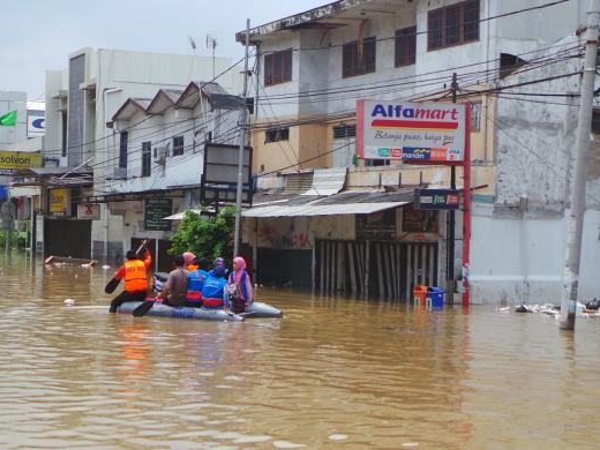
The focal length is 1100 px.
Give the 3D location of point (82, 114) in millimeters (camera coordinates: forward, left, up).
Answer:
(58805, 11740, 5951)

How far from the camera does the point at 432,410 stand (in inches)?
450

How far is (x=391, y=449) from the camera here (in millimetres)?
9346

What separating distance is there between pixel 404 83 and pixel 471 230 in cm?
705

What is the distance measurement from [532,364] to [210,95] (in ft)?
92.2

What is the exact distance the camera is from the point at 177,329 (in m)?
19.6

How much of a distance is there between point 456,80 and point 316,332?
38.8 ft

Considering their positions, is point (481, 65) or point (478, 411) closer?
point (478, 411)

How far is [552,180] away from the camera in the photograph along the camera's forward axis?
1170 inches

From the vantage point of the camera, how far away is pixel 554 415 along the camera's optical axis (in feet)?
36.6

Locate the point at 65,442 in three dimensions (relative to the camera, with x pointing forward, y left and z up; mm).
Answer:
(9247, 1994, -1848)

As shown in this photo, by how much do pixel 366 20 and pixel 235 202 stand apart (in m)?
7.35

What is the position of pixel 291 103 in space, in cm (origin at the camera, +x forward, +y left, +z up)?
(3836, 30, 426)

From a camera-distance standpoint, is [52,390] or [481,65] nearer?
[52,390]

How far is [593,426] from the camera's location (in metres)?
10.6

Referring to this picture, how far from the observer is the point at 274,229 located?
36899 mm

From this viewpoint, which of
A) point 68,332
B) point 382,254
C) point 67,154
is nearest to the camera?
point 68,332

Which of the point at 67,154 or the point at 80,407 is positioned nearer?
the point at 80,407

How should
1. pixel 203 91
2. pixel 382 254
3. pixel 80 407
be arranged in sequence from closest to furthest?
pixel 80 407, pixel 382 254, pixel 203 91

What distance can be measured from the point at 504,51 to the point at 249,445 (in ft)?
72.2

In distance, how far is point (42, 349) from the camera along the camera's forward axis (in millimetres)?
16170

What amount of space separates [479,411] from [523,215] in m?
18.5

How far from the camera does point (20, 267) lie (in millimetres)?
47344
